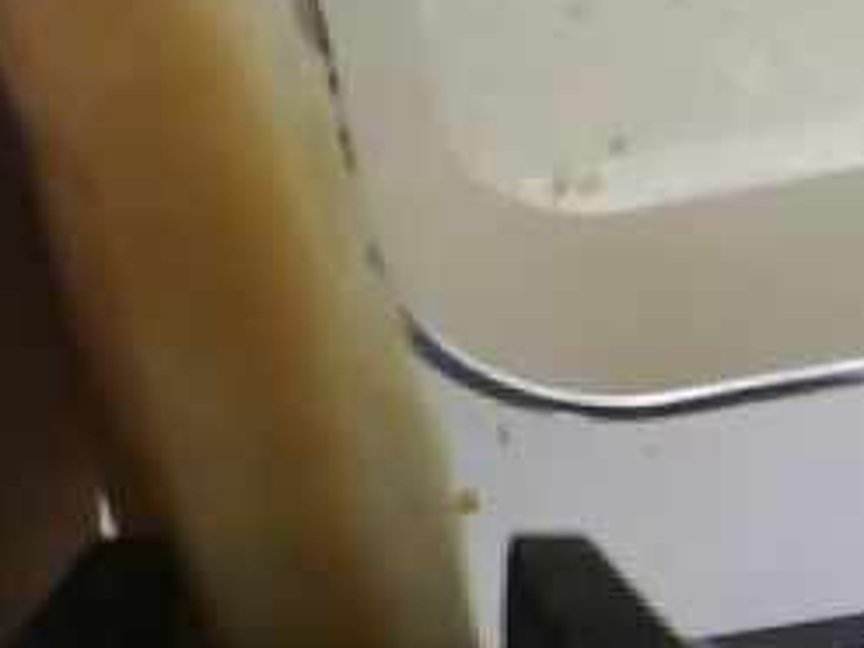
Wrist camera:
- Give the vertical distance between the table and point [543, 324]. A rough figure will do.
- Its height is 2 cm.
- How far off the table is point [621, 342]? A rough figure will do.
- Its height is 2 cm.
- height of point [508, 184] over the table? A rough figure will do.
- It's 0 cm up.
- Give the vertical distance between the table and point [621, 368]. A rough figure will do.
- It's 2 cm up.
